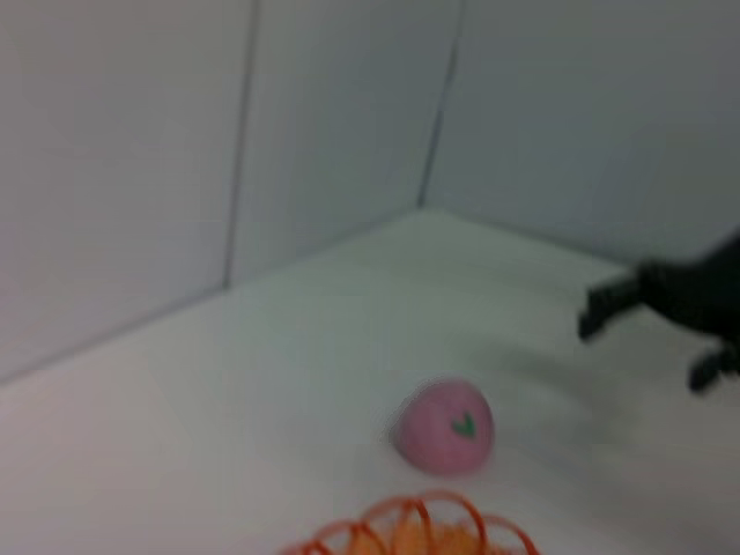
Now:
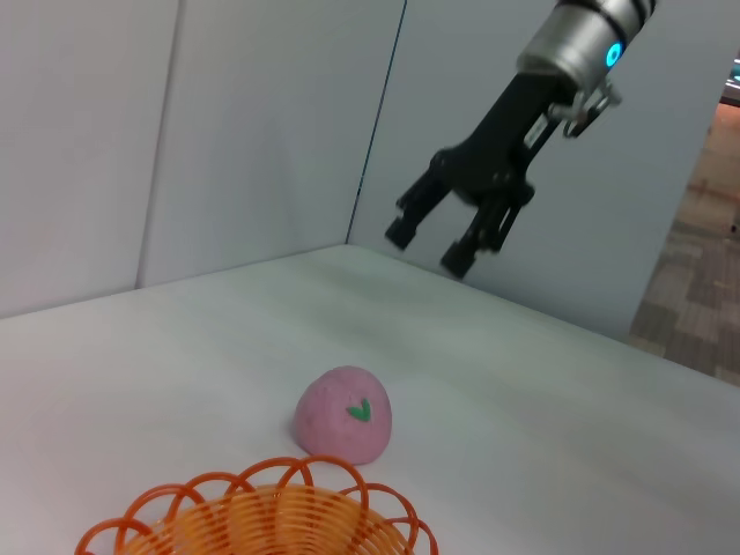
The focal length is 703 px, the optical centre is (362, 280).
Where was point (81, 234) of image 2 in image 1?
[171, 245]
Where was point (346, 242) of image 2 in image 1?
[419, 202]
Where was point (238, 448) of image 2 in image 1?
[348, 467]
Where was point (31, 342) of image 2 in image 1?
[139, 362]
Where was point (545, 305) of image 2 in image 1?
[631, 256]
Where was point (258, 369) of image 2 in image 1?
[353, 370]
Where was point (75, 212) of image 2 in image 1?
[164, 225]
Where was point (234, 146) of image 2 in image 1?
[306, 129]
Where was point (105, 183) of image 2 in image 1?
[189, 192]
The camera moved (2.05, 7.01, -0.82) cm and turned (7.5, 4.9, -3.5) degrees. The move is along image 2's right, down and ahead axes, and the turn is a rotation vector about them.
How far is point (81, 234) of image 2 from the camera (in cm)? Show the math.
Same point in image 1: (171, 245)
Lens distortion: small
Without the rotation = (171, 245) rotated by (-7.5, -4.9, 3.5) degrees = (104, 324)
Shift in y = 324 - 234 = 90 px
Pixels from centre = 324 - 280 = 44 px
Depth = (focal length * move down - pixels from centre * move ahead) / shift = (703 * 7.01 - 44 * (-0.82)) / 90 = (4928.03 - (-36.08)) / 90 = 4964.11 / 90 = 55.2 cm
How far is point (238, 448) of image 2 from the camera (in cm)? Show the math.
Same point in image 1: (348, 467)
Lens distortion: small
Without the rotation = (348, 467) rotated by (-7.5, -4.9, 3.5) degrees = (271, 568)
Shift in y = 568 - 448 = 120 px
Pixels from centre = 568 - 280 = 288 px
Depth = (focal length * move down - pixels from centre * move ahead) / shift = (703 * 7.01 - 288 * (-0.82)) / 120 = (4928.03 - (-236.16)) / 120 = 5164.19 / 120 = 43.0 cm
